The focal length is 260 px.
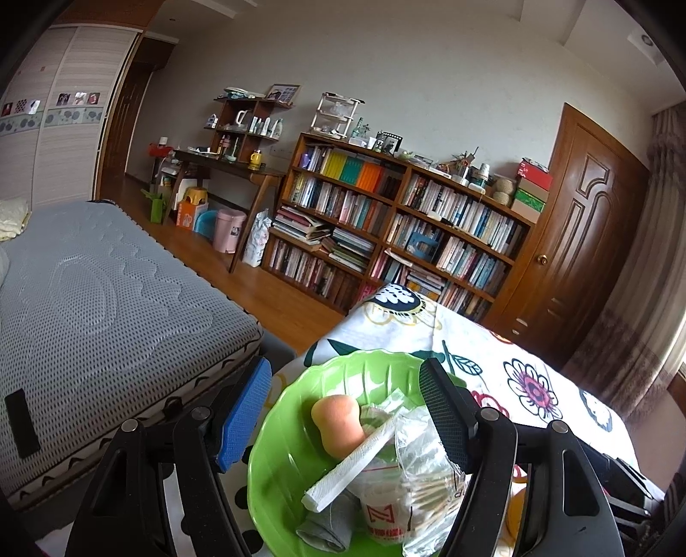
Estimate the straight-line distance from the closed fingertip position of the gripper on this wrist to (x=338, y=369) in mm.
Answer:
104

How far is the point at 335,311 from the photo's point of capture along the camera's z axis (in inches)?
71.26

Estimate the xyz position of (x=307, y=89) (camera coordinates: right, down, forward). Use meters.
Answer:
(-0.291, -1.609, 1.652)

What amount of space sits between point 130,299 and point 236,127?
1.874 m

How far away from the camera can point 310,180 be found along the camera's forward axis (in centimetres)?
171.9

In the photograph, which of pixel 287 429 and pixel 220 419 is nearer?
pixel 220 419

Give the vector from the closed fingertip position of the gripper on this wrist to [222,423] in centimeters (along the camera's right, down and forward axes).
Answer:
(-3.8, 0.7, -6.2)

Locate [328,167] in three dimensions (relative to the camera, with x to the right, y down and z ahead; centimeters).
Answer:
(-10.4, -83.5, 165.8)

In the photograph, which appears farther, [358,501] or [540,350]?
[540,350]

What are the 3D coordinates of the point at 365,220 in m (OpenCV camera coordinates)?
(0.140, -0.449, 1.638)

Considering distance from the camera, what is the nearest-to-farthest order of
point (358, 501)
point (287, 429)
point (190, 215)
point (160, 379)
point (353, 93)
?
1. point (358, 501)
2. point (287, 429)
3. point (160, 379)
4. point (353, 93)
5. point (190, 215)

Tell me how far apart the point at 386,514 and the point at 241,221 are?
6.864 ft

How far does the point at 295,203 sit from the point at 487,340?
1618mm

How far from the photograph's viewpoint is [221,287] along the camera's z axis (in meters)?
1.579

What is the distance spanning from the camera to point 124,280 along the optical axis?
2.212 feet

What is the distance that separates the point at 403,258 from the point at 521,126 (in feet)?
4.071

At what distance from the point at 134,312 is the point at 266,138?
5.785ft

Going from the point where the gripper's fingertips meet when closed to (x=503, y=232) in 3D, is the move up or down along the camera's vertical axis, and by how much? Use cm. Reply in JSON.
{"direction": "up", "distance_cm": 37.1}

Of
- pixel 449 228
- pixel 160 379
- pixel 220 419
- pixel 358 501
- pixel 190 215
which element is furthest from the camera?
pixel 190 215

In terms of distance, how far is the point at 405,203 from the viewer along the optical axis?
150.1 centimetres

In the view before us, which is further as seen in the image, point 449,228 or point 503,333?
point 503,333

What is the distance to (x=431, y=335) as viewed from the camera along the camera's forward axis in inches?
16.02

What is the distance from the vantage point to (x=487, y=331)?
0.482 metres

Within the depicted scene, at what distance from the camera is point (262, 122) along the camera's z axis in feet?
5.646

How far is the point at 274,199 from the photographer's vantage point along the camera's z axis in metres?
1.807

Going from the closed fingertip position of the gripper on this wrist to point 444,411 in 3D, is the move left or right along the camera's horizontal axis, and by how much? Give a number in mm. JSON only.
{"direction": "right", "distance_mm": 37}

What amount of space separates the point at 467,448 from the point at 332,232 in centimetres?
170.2
